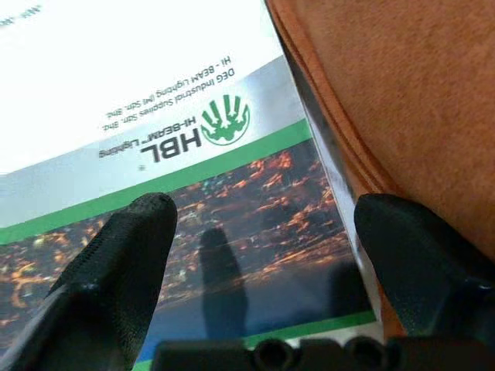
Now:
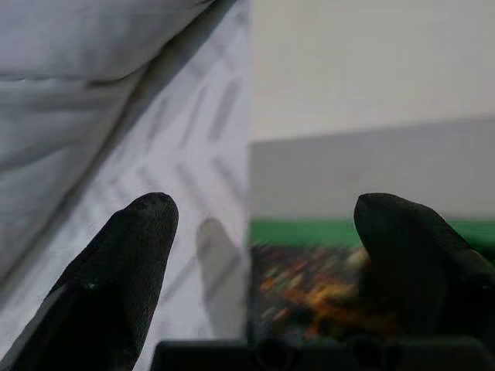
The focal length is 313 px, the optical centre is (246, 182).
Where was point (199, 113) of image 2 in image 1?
out of view
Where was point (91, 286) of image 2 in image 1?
on the gripper
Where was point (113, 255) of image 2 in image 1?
on the gripper
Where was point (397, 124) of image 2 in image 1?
[24, 168]
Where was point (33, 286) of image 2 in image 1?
out of view
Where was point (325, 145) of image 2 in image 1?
out of view
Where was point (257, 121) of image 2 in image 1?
out of view
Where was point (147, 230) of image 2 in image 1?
on the gripper
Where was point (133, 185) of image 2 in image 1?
out of view
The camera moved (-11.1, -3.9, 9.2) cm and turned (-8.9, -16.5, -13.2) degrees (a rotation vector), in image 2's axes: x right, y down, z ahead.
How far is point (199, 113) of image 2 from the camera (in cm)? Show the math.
Same point in image 1: out of view, so can't triangulate
Depth: about 14.5 cm
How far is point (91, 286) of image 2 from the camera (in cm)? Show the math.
Same point in image 1: it moves with the camera, so can't triangulate
Depth: about 5.7 cm
